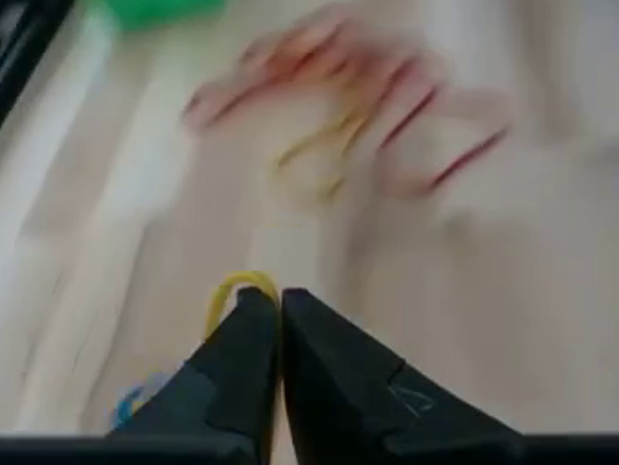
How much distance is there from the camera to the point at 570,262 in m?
0.257

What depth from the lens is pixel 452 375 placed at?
232 mm

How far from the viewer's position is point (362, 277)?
0.263 meters

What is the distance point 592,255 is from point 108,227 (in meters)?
0.222

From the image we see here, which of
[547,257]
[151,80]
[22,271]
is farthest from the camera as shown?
[151,80]

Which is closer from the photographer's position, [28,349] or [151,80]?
[28,349]

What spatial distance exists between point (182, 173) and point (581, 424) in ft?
0.693

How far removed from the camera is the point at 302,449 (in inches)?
3.56

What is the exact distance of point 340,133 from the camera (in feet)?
1.042

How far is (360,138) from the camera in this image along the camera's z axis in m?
0.314

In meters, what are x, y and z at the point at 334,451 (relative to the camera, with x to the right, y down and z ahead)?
(0.003, 0.027, 0.074)

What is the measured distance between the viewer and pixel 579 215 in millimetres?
270

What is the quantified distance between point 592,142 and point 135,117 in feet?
0.805

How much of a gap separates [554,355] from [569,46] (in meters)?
0.186

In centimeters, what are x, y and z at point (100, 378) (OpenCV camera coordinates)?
(-9.0, 6.3, 24.4)

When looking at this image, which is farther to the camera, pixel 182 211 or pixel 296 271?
pixel 182 211

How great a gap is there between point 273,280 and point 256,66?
0.158m

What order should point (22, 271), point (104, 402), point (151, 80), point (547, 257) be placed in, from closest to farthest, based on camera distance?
point (104, 402) → point (547, 257) → point (22, 271) → point (151, 80)

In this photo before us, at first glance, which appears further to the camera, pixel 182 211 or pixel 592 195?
pixel 182 211

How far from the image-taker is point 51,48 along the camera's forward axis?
408 mm

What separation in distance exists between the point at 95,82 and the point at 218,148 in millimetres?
119

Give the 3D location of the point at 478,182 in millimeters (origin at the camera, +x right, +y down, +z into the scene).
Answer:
(77, -24, 287)

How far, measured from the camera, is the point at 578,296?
24.7 centimetres
